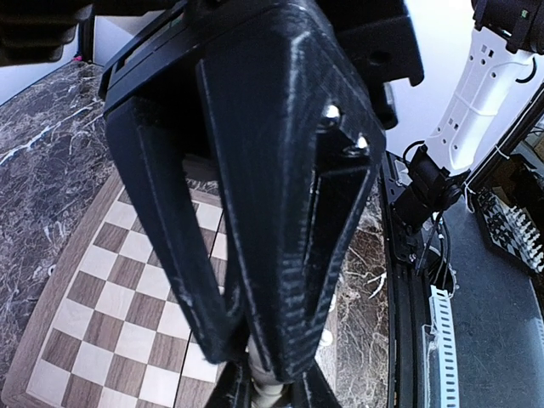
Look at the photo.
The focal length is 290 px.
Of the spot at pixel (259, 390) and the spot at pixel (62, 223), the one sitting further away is the spot at pixel (62, 223).
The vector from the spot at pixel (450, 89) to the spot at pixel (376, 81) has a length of 59.1 cm.
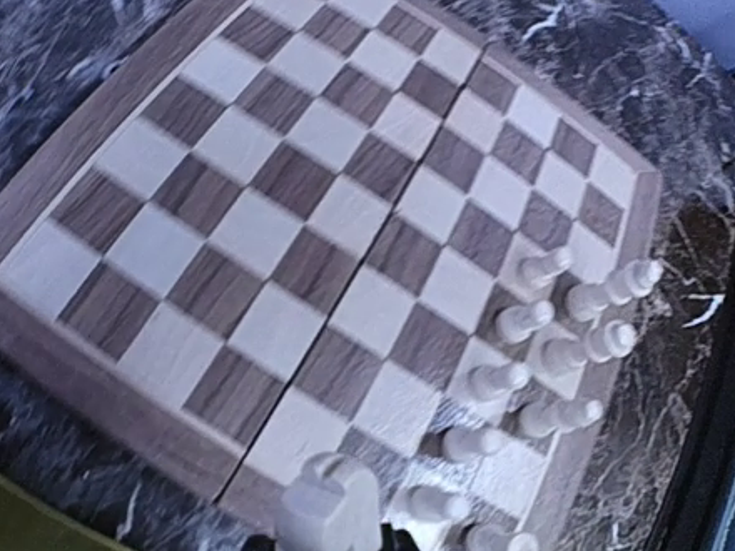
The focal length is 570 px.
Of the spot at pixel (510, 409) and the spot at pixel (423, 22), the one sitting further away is the spot at pixel (423, 22).
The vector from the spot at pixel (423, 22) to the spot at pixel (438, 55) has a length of 2.5 cm.
